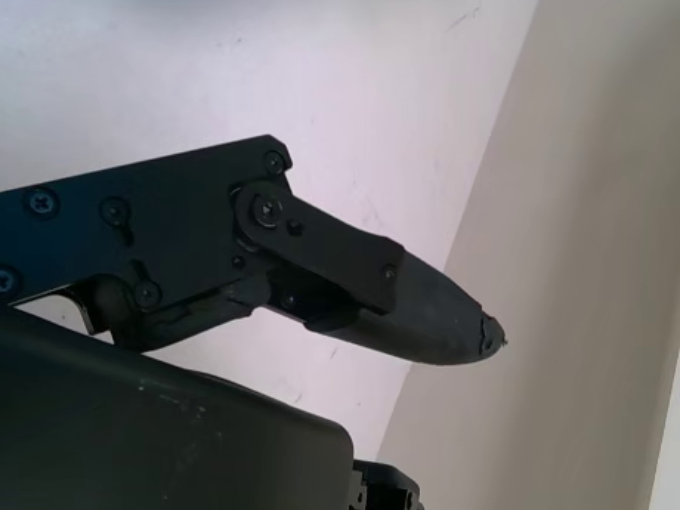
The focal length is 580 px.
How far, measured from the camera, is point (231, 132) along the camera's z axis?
8.72 inches

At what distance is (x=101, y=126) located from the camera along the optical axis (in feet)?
0.60

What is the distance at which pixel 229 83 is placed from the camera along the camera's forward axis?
22.3 centimetres

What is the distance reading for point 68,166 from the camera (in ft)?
0.58

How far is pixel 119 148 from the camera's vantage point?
188 mm

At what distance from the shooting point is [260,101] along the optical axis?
23.4 cm

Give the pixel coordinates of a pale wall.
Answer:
(627, 219)
